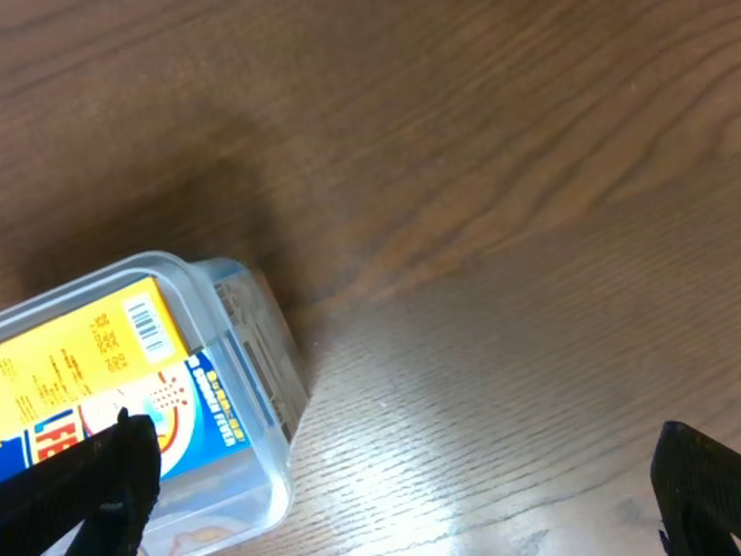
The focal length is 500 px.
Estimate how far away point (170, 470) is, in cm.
24.8
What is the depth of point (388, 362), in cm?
30.8
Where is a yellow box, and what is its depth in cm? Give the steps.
Pixel: (111, 340)
Edge pixels: (21, 335), (56, 412)
Apparent span = √((56 − 21)² + (412 − 335)²) = 85 px
Real span ≈ 3.7 cm
Distance from the camera = focal length × real span / apparent span = 500 × 3.7 / 85 = 21.8 cm
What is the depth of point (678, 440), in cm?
8.8
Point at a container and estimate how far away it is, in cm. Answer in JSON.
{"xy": [212, 309], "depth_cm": 21.7}
